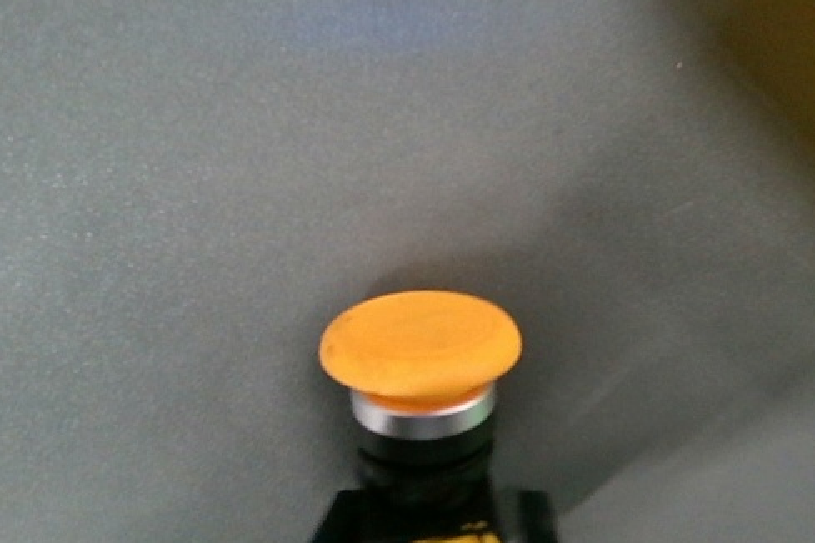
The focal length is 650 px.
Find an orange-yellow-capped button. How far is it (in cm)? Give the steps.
Location: (420, 348)
Opposite edges: (320, 351), (520, 351)
Size in pixels = 520 - 320 = 200 px
Actual size ~ 3.9 cm
Distance from the camera = focal length * actual size / size in pixels = 650 * 3.9 / 200 = 12.7 cm
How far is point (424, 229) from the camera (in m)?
0.138
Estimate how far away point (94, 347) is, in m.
0.139
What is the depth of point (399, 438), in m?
0.124
